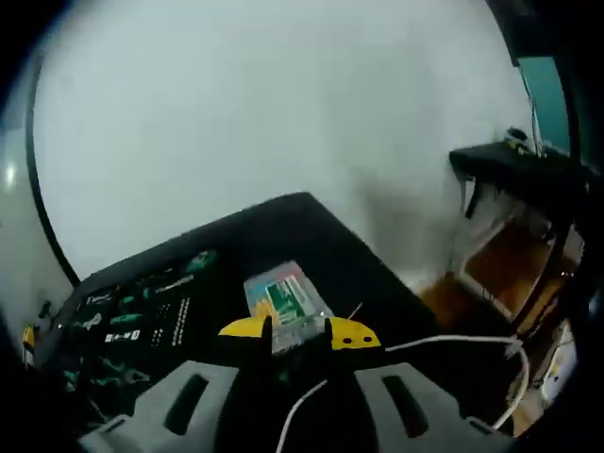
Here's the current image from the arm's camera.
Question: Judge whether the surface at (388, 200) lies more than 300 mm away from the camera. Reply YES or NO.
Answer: YES

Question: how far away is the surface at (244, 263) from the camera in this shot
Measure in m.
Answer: around 0.277 m

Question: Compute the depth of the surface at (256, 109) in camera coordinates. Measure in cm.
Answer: around 47.4 cm

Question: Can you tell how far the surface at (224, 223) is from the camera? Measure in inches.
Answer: around 19.2 in

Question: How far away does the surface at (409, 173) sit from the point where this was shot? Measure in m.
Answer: around 0.659 m

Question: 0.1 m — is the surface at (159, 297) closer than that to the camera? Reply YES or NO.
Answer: NO

